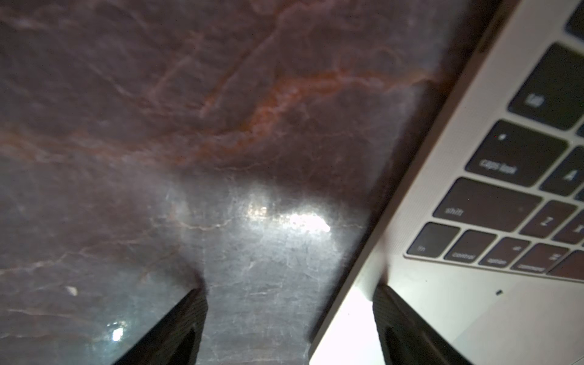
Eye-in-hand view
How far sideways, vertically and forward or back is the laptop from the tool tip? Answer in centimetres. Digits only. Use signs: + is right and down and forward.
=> (7.7, -2.6, 0.2)
